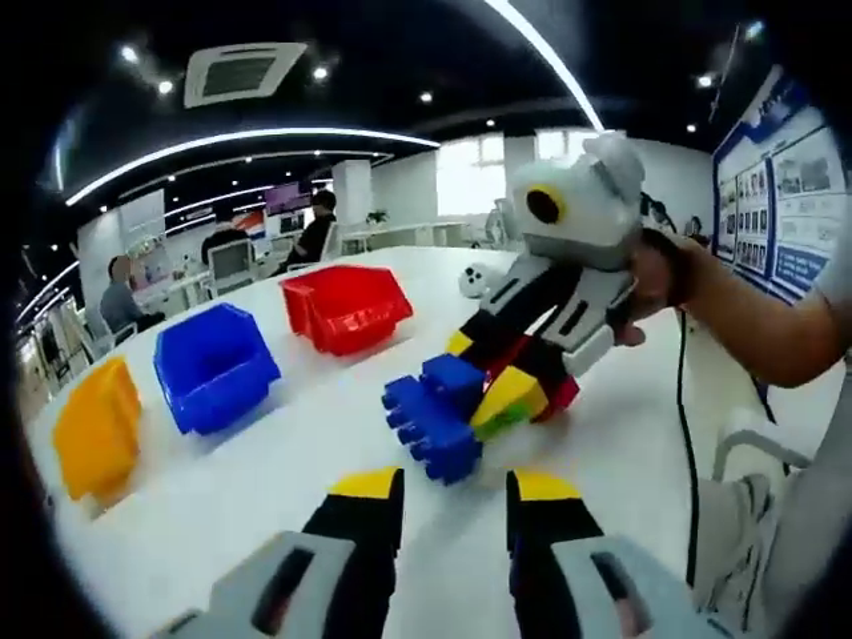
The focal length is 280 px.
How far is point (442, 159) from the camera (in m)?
4.679
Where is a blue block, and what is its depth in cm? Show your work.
Location: (427, 422)
Endpoints: (408, 445), (453, 409)
Size in pixels = sqrt((453 - 408)**2 + (445 - 409)**2) = 58 px
Real size ~ 2.9 cm
Distance = focal length * real size / size in pixels = 280 * 2.9 / 58 = 14.0 cm
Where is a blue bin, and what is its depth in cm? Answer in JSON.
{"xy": [214, 366], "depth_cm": 26.5}
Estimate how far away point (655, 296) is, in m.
0.154
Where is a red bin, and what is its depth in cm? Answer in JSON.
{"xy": [350, 320], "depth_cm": 28.9}
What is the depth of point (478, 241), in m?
4.183
